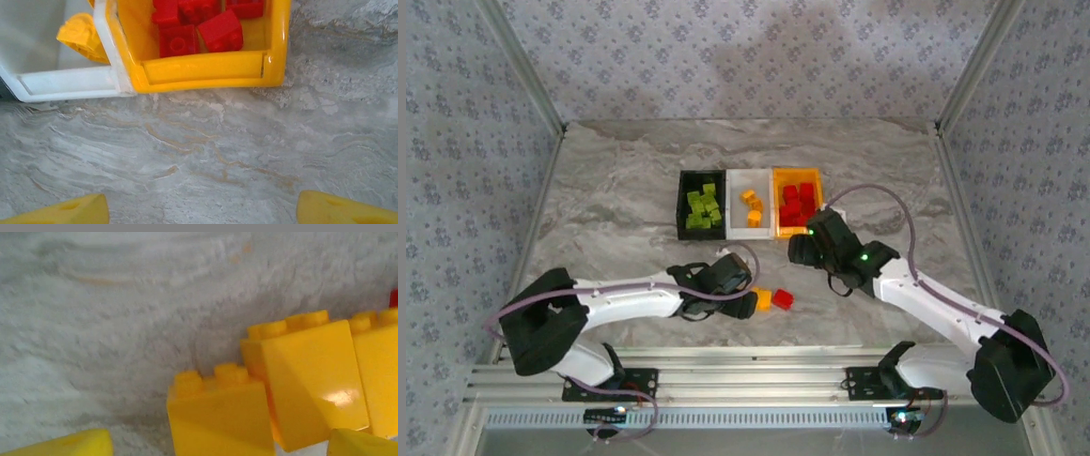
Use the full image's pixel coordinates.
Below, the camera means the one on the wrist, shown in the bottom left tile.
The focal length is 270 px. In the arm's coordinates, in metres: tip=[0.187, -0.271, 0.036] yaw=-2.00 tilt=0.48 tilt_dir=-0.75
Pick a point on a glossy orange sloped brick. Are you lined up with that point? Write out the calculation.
Glossy orange sloped brick: pixel (222, 446)
Where the gripper would land: (219, 444)
Offset right in the picture ≈ 0.000 m
Offset up in the picture ≈ 0.002 m
Picture right, in the arm's axes = (cos(yaw), sin(yaw)) = (cos(-2.00), sin(-2.00)) = (-0.416, -0.909)
Picture up, in the arm's axes = (-sin(yaw), cos(yaw)) = (0.909, -0.416)
Move = offset right × picture right + offset up × picture up = 0.000 × (-0.416, -0.909) + 0.002 × (0.909, -0.416) = (0.002, -0.001) m
Goal = tip + move = (0.187, -0.271) + (0.002, -0.001) = (0.189, -0.272) m
Distance to move = √(0.002² + (-0.001)²) = 0.002 m
Lined up (within 0.02 m)? 0.002 < 0.02, so yes
